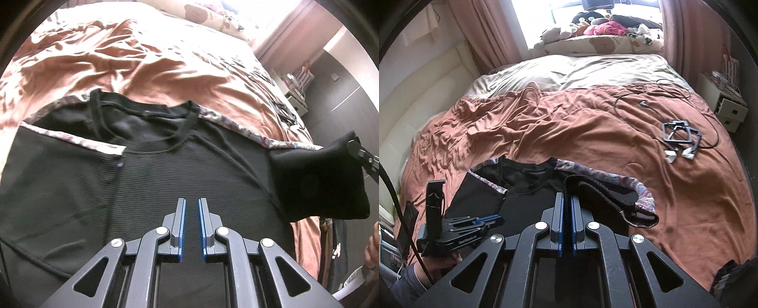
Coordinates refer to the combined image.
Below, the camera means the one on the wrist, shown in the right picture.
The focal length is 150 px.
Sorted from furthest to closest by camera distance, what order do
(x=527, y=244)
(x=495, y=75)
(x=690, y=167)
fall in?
(x=495, y=75) → (x=690, y=167) → (x=527, y=244)

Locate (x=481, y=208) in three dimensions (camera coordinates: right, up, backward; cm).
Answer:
(-23.4, -13.0, -35.0)

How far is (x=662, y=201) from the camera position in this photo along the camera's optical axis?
259mm

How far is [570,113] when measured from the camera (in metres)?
0.470

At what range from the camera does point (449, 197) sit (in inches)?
16.47

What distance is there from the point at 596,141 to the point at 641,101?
0.817 feet

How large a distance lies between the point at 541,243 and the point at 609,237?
3.5cm

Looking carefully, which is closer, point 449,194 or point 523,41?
point 449,194

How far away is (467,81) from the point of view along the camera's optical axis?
1.060 metres

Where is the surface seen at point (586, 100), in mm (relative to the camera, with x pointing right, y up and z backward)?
(73, 219, -508)

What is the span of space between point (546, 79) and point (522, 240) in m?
0.763

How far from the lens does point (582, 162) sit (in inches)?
14.09

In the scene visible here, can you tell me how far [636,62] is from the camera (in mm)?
715

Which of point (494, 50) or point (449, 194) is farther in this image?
point (494, 50)

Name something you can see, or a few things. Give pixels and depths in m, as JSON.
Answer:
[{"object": "bedspread", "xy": [592, 118], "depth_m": 0.406}]

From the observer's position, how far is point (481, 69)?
3.622 feet

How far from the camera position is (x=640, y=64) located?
26.79 inches

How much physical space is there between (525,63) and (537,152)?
2.725 feet
